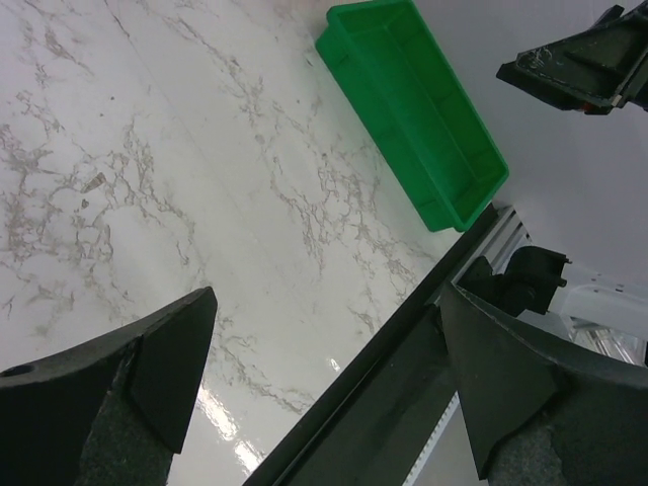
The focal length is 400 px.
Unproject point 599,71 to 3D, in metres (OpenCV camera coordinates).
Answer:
(0.219, -0.141, 0.318)

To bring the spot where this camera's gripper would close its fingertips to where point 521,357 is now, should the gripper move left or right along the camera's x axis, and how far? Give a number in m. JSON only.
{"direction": "right", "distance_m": 0.044}

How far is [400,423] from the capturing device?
48.2 cm

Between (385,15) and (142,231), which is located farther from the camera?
(385,15)

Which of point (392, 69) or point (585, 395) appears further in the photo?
point (392, 69)

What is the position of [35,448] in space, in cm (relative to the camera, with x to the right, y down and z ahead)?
(-4.7, 3.3, 6.3)

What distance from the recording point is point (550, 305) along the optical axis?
530 millimetres

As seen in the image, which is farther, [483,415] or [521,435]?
[483,415]

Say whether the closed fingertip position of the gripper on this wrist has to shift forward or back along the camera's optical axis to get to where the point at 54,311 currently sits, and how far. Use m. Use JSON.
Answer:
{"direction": "forward", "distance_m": 0.157}

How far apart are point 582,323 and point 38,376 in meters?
0.987

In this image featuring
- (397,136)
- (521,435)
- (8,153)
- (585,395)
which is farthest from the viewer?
(397,136)

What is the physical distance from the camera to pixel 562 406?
2.81 inches

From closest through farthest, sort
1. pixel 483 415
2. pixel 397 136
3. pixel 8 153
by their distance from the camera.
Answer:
pixel 483 415 → pixel 8 153 → pixel 397 136

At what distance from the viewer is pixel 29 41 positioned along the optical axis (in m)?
0.352

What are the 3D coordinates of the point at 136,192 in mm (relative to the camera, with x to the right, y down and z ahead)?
(-182, -49, 371)

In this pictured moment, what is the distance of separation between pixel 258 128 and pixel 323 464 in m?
0.385

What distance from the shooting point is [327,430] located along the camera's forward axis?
0.422 metres

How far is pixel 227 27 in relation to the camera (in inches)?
19.64

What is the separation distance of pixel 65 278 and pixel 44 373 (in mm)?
298

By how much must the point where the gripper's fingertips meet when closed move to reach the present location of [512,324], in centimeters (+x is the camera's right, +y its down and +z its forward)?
(5.1, 0.3, -4.3)

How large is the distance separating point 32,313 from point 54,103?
0.186 meters

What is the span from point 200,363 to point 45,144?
12.24 inches

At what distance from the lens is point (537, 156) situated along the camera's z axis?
0.771 meters

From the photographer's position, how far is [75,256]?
32.6 centimetres

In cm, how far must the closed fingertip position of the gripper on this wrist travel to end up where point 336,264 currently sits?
34.8

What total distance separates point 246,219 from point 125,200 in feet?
0.402

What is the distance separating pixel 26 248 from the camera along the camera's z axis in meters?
0.307
